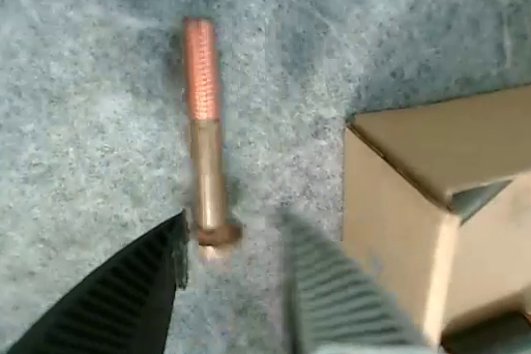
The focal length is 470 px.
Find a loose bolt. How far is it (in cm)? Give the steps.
Pixel: (207, 148)
Edges: (192, 19), (221, 245)
Apparent size = sqrt((221 - 192)^2 + (245 - 19)^2) = 228 px
True size ≈ 7.4 cm
Distance from the camera = focal length * true size / apparent size = 470 * 7.4 / 228 = 15.3 cm
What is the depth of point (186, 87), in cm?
14.1
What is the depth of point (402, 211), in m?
0.126
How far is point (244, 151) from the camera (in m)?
0.154
